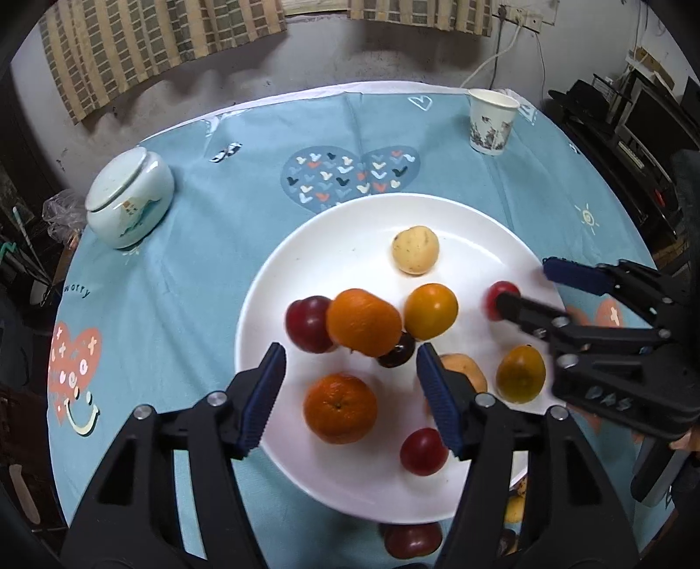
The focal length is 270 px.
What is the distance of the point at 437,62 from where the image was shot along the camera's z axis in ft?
2.313

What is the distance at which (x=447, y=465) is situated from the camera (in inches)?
5.76

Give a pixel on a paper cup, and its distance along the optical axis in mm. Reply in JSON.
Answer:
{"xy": [492, 121], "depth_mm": 266}

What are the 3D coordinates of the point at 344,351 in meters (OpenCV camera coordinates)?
(-0.004, 0.054, 0.193)

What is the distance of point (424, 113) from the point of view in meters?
0.352

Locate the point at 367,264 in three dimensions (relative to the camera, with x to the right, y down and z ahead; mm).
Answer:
(14, -11, 226)

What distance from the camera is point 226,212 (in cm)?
27.0

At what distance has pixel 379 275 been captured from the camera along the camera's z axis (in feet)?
0.725

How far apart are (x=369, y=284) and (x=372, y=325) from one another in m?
0.082

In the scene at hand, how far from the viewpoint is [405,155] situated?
0.302 m

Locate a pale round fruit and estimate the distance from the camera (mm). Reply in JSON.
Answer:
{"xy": [414, 250], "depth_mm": 197}

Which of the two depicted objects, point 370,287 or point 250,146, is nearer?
point 370,287

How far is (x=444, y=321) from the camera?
172 mm

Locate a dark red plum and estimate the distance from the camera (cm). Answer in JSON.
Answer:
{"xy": [306, 323], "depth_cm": 16.7}

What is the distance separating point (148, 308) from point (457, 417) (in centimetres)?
27.7

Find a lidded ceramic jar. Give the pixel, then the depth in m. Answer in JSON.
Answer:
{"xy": [127, 197], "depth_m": 0.214}

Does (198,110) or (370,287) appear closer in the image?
(370,287)

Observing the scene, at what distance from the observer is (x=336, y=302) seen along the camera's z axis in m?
0.146

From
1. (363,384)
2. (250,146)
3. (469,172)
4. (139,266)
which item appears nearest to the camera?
(363,384)

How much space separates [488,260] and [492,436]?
0.188 metres

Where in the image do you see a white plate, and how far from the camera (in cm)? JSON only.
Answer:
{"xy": [350, 228], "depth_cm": 22.7}

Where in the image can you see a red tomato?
[493, 299]

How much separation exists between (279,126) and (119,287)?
313 mm
